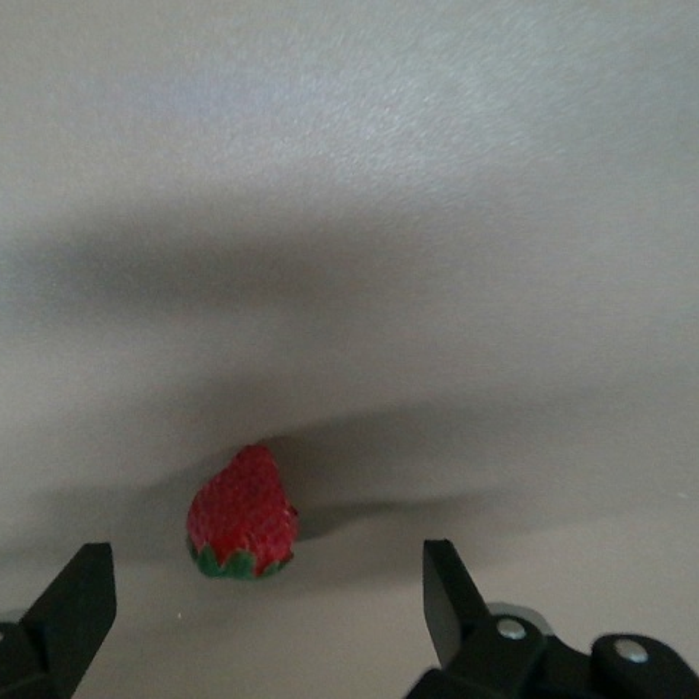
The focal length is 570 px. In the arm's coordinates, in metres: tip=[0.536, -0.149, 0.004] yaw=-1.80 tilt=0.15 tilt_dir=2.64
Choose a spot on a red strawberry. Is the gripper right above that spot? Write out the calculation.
Red strawberry: pixel (242, 527)
Going straight down, the gripper lands at: (269, 556)
Offset right in the image: about -0.007 m
Offset up in the image: about 0.011 m
Image right, in the arm's axes = (cos(yaw), sin(yaw)) = (cos(-1.80), sin(-1.80)) = (-0.227, -0.974)
Image up, in the arm's axes = (-sin(yaw), cos(yaw)) = (0.974, -0.227)
Move = offset right * image right + offset up * image up = -0.007 * (-0.227, -0.974) + 0.011 * (0.974, -0.227) = (0.012, 0.004) m
Target = tip + move = (0.536, -0.149) + (0.012, 0.004) = (0.548, -0.145) m
Distance to move = sqrt(0.012^2 + 0.004^2) = 0.013 m
Lined up (within 0.02 m)? 0.013 < 0.02, so yes
